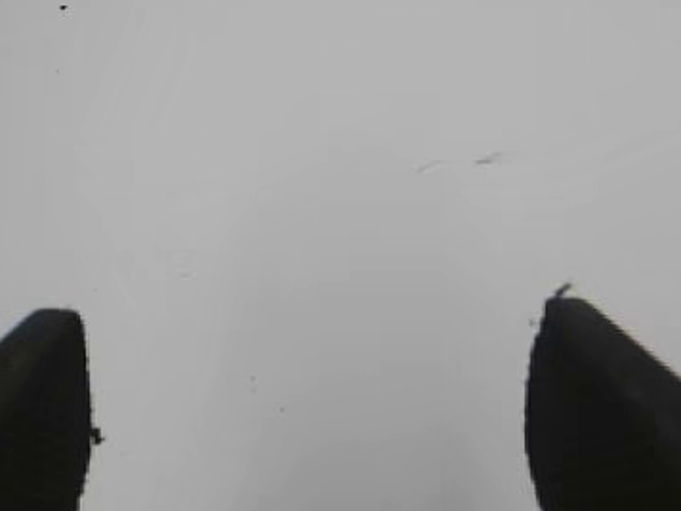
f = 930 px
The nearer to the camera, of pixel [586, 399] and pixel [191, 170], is pixel [586, 399].
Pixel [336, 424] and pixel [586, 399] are 25.1 cm apart.
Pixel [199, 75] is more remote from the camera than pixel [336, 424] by 7.9 cm.
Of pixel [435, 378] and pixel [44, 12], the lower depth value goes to pixel [435, 378].
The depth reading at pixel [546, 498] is 11.8 cm.
